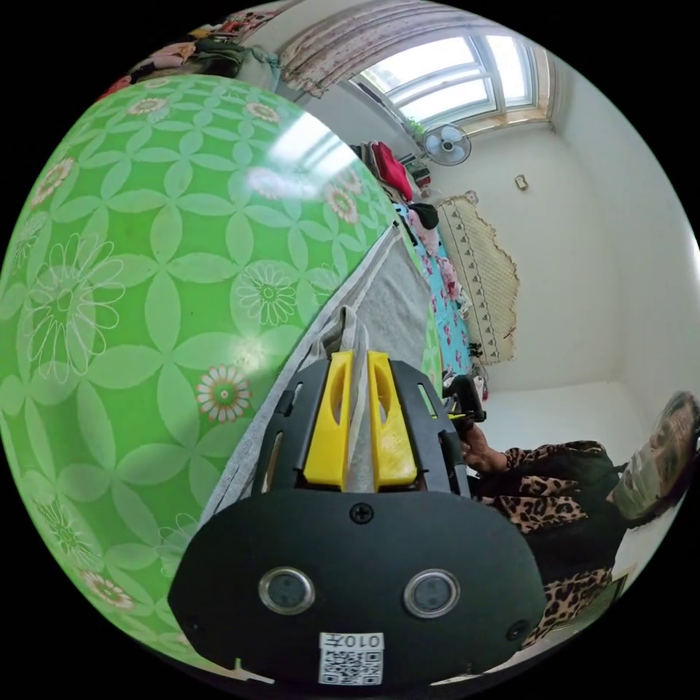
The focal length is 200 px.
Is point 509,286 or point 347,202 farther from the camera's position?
point 509,286

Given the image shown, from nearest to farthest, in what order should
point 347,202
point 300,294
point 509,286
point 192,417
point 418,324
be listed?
point 192,417 → point 300,294 → point 347,202 → point 418,324 → point 509,286

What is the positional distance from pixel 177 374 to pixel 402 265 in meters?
0.580

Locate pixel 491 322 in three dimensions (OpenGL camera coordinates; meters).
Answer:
(2.162, 0.569, -2.741)

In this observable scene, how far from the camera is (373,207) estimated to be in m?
0.492

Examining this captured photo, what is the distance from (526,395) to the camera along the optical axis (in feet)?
9.108

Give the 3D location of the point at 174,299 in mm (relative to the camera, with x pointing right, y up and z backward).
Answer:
(-183, 61, -155)

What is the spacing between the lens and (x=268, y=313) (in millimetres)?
240

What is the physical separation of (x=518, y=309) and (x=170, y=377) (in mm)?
3634

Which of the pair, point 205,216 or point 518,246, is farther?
point 518,246

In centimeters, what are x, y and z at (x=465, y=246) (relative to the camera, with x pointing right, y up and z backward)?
(164.7, 164.8, -247.3)

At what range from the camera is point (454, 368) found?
2261 millimetres

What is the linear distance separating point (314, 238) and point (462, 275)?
3093 millimetres

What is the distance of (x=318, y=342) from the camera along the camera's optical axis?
0.262 meters

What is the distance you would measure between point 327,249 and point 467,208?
323.8 cm

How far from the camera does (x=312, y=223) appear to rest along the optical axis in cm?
31.1

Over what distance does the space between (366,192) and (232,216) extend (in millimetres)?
448

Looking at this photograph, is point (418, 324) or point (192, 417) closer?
point (192, 417)

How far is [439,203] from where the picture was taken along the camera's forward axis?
2384mm

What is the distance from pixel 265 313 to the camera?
9.30 inches

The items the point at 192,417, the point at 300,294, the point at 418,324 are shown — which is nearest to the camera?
the point at 192,417

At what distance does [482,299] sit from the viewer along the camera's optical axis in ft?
8.738

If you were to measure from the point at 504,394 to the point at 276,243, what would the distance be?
4114mm
